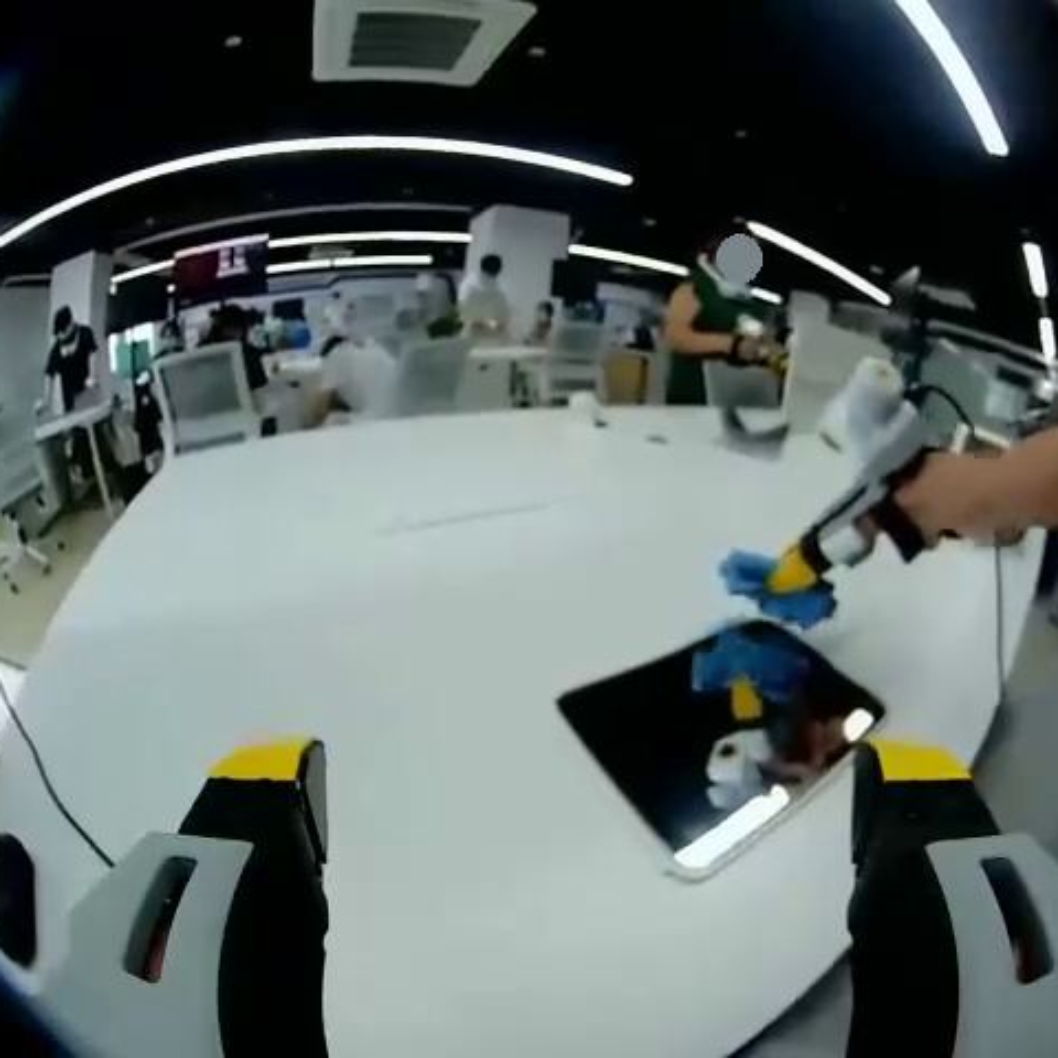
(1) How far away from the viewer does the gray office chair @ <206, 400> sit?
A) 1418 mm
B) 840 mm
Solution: A) 1418 mm
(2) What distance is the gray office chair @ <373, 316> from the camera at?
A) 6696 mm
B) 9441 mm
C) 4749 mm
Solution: C) 4749 mm
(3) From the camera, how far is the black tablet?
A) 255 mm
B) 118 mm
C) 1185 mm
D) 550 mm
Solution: A) 255 mm
